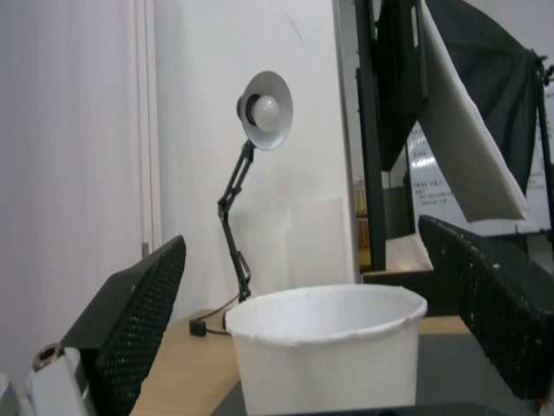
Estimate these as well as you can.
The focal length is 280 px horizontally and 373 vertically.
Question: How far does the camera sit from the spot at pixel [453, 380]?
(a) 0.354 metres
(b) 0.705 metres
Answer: a

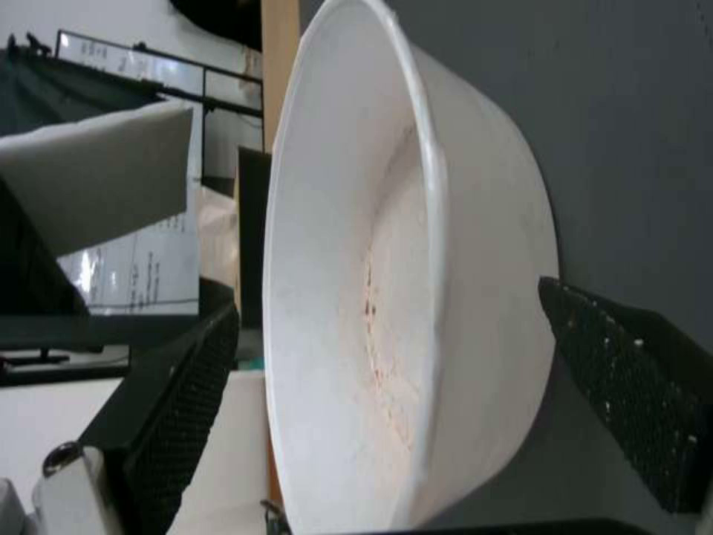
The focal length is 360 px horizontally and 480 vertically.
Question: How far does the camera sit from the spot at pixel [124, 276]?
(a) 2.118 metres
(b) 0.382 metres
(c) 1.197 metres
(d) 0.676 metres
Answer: a

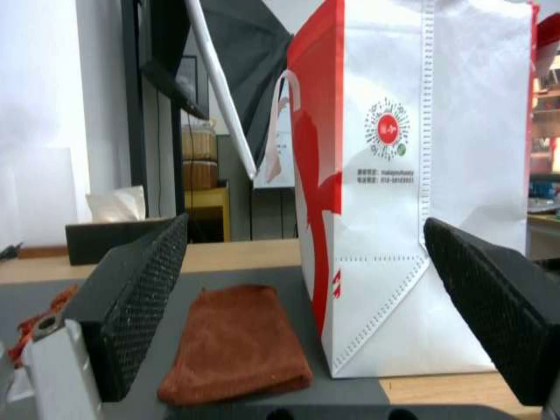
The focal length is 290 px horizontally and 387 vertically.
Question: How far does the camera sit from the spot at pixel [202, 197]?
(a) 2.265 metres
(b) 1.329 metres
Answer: a

